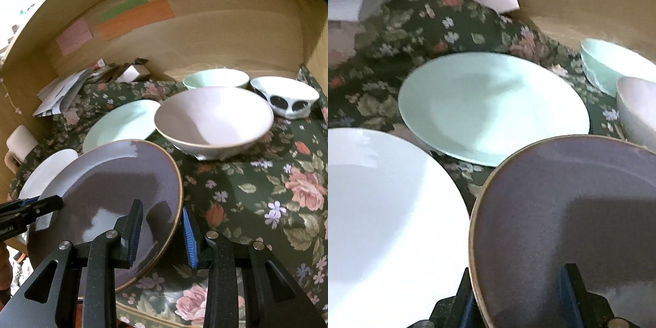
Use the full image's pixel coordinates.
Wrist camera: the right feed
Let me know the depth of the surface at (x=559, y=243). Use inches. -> From where the picture was taken, the surface at (x=559, y=243) is about 5.4 in away.
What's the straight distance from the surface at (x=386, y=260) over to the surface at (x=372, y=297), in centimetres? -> The segment joining the surface at (x=386, y=260) and the surface at (x=372, y=297) has a length of 2.5 cm.
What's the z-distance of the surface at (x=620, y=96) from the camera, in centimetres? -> The surface at (x=620, y=96) sits 23.5 cm from the camera.
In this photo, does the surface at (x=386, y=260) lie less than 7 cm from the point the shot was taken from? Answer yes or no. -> no
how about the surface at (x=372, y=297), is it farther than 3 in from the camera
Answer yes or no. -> yes
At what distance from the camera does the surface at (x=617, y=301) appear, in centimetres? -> The surface at (x=617, y=301) sits 11.9 cm from the camera.
